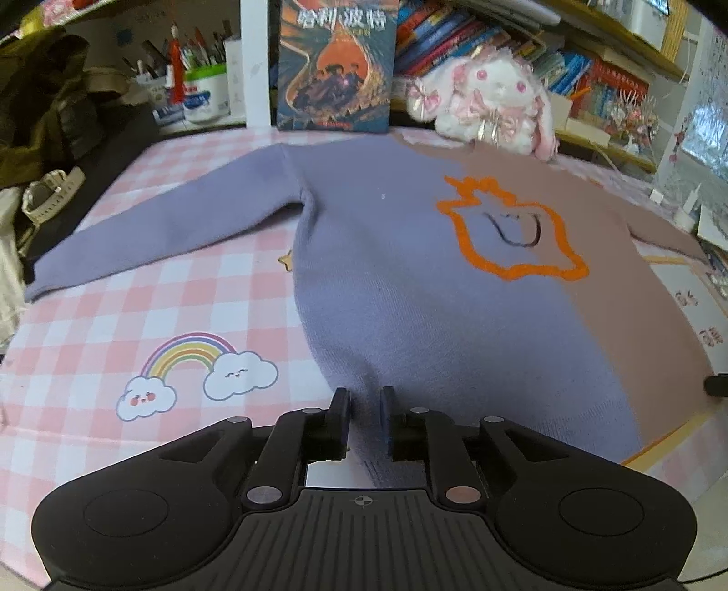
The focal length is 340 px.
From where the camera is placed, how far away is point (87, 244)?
0.807 feet

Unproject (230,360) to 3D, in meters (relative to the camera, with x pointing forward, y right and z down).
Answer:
(0.190, -0.080, 0.028)

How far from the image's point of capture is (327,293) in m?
0.215

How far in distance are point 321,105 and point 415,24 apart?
0.244 metres

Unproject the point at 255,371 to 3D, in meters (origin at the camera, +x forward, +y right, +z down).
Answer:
(0.187, -0.063, 0.033)

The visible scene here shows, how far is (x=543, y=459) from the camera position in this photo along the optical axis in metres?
0.073

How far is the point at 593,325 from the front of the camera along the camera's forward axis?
0.222 meters

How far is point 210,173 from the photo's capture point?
32.0cm

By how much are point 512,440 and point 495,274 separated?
0.185m

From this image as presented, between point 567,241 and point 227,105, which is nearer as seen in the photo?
point 567,241

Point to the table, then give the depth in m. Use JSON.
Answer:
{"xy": [137, 291], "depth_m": 0.219}

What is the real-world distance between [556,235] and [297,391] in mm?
284

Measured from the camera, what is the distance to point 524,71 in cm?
37.0

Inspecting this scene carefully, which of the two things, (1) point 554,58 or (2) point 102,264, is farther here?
(1) point 554,58

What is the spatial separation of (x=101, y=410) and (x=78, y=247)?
0.194 metres

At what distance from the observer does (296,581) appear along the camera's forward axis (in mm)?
38

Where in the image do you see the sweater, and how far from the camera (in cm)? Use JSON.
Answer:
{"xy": [410, 282], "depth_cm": 23.1}

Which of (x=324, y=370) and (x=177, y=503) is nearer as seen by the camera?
(x=177, y=503)

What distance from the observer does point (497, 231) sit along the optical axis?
285mm
